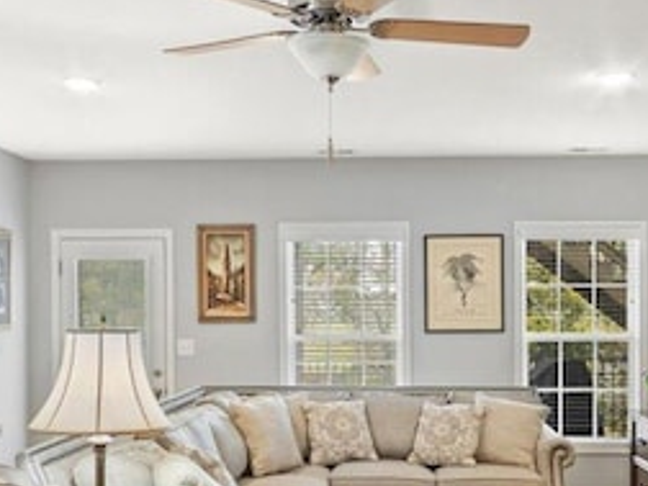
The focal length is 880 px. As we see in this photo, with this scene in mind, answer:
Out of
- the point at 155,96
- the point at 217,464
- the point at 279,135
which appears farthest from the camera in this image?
the point at 279,135

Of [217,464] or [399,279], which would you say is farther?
[399,279]

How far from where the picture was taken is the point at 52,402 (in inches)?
98.9

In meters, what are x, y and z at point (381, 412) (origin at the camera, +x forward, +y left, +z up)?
(5.57, -0.38, -1.10)

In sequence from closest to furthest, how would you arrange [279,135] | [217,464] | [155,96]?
[217,464]
[155,96]
[279,135]

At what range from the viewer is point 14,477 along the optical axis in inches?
85.0

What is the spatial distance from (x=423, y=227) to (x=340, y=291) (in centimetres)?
77

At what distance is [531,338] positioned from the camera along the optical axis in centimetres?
641

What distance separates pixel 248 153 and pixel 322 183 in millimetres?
624

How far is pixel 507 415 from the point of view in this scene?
5294mm

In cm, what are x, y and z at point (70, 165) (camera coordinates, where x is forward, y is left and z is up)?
(671, 189, 55)

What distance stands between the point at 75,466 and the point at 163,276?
3.37m

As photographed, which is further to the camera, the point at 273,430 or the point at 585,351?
the point at 585,351

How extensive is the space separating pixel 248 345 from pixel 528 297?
2.11 m

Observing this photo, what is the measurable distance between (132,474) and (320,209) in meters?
3.52

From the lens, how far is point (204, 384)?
646 centimetres

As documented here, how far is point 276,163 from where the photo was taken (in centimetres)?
660

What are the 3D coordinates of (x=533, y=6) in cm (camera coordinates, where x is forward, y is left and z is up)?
(335, -78, 87)

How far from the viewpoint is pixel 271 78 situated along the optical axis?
4329 millimetres

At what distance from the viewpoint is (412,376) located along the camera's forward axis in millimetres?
6422

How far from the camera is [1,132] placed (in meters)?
5.63

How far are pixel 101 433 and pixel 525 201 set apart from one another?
4.58 metres

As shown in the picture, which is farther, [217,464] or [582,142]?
[582,142]
